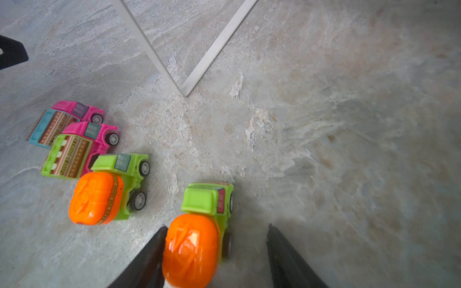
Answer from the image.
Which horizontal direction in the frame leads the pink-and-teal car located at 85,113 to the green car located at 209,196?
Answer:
right
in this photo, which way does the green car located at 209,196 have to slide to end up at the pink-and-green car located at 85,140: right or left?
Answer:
left
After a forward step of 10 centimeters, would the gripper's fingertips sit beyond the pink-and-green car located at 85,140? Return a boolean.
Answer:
true
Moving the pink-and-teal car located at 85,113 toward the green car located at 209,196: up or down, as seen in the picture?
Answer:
down
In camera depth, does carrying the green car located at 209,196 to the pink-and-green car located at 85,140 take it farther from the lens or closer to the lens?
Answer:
farther
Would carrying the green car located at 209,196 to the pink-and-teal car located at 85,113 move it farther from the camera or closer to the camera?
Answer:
farther
